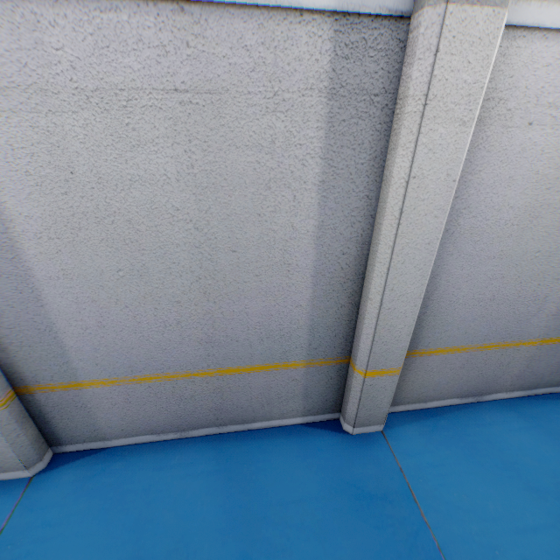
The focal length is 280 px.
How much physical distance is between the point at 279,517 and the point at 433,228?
3.06 m

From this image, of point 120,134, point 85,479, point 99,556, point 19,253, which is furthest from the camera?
point 85,479

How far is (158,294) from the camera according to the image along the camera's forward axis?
2482 mm

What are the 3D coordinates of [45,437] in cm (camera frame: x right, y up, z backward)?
(-260, -175, -311)

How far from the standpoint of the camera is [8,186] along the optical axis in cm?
194

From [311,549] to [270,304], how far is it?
224 centimetres

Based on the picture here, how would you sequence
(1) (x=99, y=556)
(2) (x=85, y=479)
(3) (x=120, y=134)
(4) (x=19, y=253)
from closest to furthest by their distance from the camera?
(3) (x=120, y=134)
(4) (x=19, y=253)
(1) (x=99, y=556)
(2) (x=85, y=479)

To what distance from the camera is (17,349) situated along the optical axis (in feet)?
8.33

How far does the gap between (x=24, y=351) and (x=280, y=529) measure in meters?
2.91

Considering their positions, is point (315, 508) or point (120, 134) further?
point (315, 508)

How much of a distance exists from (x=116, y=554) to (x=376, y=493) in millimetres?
2514

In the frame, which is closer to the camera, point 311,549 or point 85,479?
point 311,549

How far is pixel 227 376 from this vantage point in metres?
3.06

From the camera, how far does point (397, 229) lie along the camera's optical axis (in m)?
2.26

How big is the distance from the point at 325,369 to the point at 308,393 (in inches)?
16.1

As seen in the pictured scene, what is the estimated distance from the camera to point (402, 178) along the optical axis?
210 centimetres

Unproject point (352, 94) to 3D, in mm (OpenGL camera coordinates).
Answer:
(508, 1309, -1972)

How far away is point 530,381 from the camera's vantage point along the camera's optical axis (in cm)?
392

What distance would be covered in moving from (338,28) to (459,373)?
12.7ft

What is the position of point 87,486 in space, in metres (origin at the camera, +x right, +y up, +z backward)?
(-2.04, -2.17, -2.96)

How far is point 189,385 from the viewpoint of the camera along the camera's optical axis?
304 centimetres

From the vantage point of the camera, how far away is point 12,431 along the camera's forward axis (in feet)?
9.00
